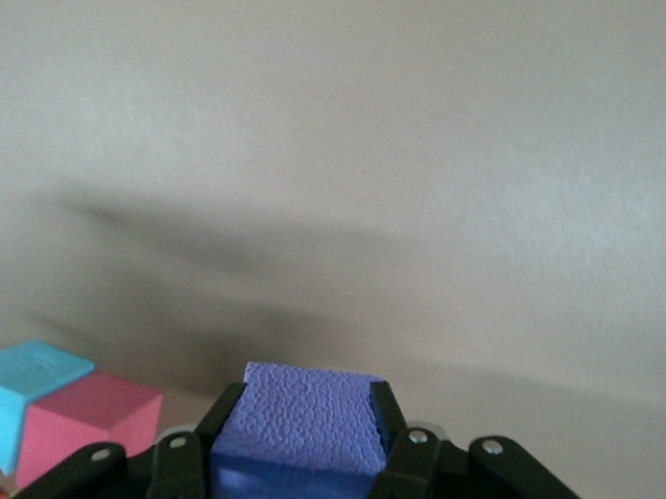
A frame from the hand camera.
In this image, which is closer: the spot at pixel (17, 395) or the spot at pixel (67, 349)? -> The spot at pixel (17, 395)
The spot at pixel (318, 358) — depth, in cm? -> 28.5cm
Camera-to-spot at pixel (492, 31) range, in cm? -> 25.2cm
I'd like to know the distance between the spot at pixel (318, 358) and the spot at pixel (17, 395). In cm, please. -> 19.6cm
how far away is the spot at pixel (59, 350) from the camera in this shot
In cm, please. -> 31.4cm
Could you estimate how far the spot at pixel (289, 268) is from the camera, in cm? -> 28.4cm
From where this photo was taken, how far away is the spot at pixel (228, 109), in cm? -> 28.4cm
